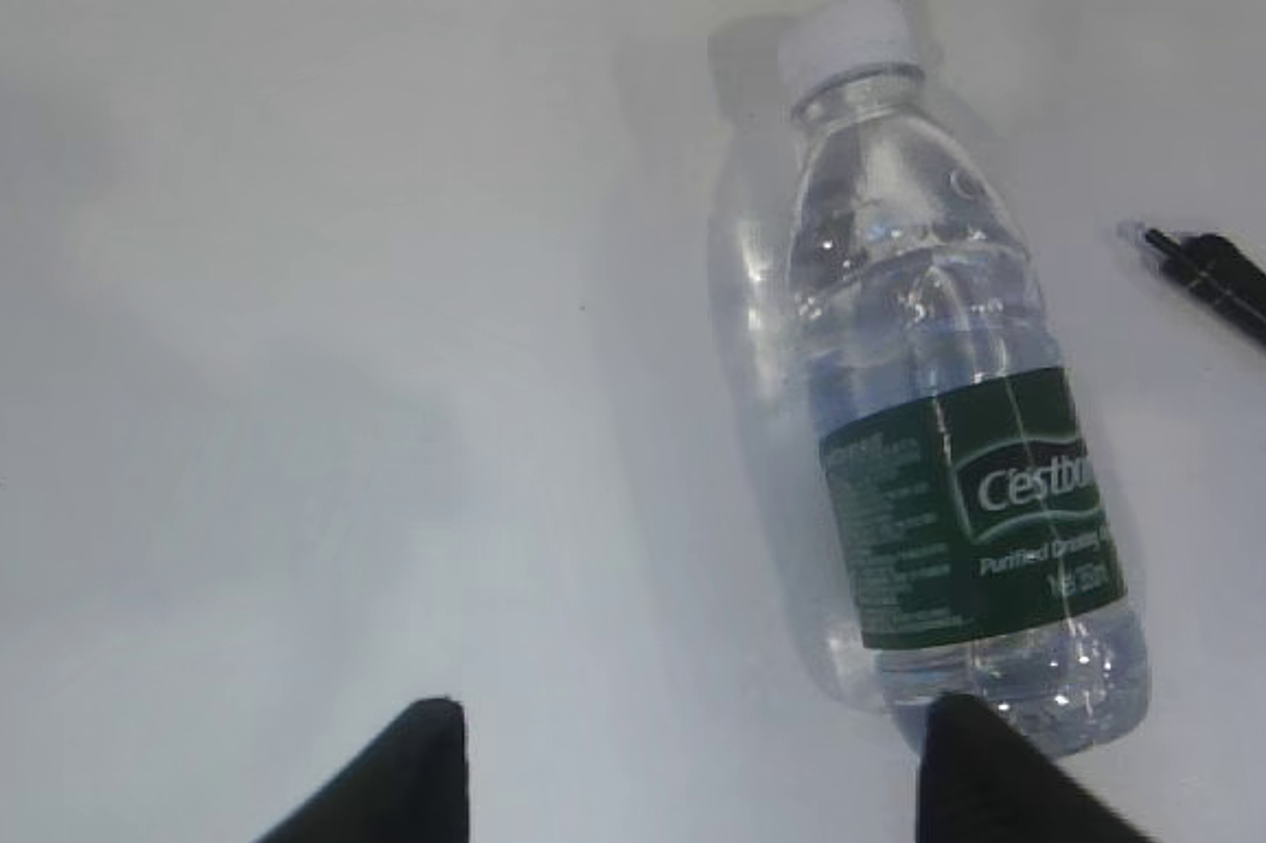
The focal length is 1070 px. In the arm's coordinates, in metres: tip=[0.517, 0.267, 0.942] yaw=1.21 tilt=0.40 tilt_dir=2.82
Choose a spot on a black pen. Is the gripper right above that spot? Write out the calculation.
Black pen: at (1205, 263)
Where the gripper would land: (692, 628)
Offset right in the image ≈ 0.132 m
Offset up in the image ≈ 0.097 m
Image right, in the arm's axes = (cos(yaw), sin(yaw)) = (cos(1.21), sin(1.21)) = (0.353, 0.936)
Image up, in the arm's axes = (-sin(yaw), cos(yaw)) = (-0.936, 0.353)
Move = offset right × image right + offset up × image up = 0.132 × (0.353, 0.936) + 0.097 × (-0.936, 0.353) = (-0.044, 0.158) m
New position = tip + move = (0.517, 0.267) + (-0.044, 0.158) = (0.473, 0.425) m
Distance to move = √((-0.044)² + 0.158²) = 0.164 m
Lined up (within 0.02 m)? 0.164 ≥ 0.02, so no
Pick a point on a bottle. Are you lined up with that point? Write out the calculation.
Bottle: at (975, 537)
Where the gripper would land: (692, 628)
Offset right in the image ≈ 0.061 m
Offset up in the image ≈ 0.026 m
Image right, in the arm's axes = (cos(yaw), sin(yaw)) = (cos(1.21), sin(1.21)) = (0.353, 0.936)
Image up, in the arm's axes = (-sin(yaw), cos(yaw)) = (-0.936, 0.353)
Move = offset right × image right + offset up × image up = 0.061 × (0.353, 0.936) + 0.026 × (-0.936, 0.353) = (-0.003, 0.066) m
New position = tip + move = (0.517, 0.267) + (-0.003, 0.066) = (0.514, 0.333) m
Distance to move = √((-0.003)² + 0.066²) = 0.066 m
Lined up (within 0.02 m)? 0.066 ≥ 0.02, so no
